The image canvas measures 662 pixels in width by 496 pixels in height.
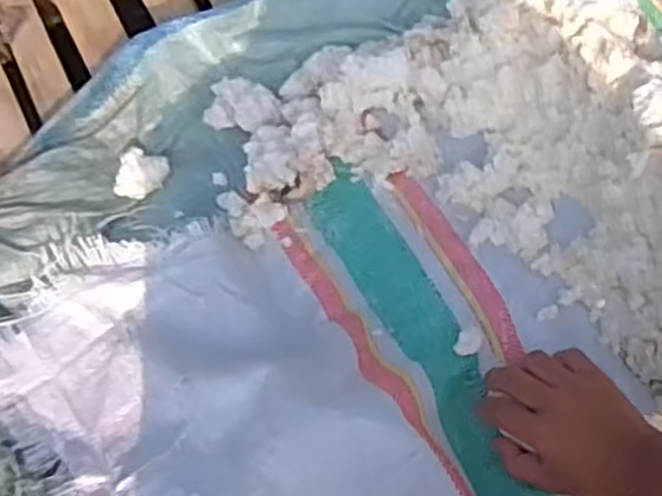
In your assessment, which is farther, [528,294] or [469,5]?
[469,5]

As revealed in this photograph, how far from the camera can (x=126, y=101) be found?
0.829 meters

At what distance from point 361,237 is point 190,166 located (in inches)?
7.08

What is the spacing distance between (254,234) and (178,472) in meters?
0.225

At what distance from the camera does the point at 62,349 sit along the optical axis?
2.381 ft

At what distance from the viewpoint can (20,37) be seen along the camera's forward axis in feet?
3.010

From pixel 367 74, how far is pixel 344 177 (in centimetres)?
10.0

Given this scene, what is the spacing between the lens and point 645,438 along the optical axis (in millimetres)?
520

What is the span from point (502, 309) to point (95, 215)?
37.3 centimetres

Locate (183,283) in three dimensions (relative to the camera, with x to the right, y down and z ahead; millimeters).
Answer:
(-122, 34, 741)

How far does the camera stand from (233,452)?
65.1cm

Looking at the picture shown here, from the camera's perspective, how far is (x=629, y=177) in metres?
0.663

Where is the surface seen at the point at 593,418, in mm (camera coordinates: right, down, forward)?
(192, 125, 549)

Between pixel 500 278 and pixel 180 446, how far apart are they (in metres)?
0.302

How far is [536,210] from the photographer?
702 mm

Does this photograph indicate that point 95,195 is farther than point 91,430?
Yes

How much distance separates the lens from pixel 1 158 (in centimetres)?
85.0

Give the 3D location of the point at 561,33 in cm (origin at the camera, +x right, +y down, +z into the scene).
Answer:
(21.0, -19.4, 71.1)

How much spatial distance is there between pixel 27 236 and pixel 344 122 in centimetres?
28.8

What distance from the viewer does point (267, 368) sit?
66.0cm
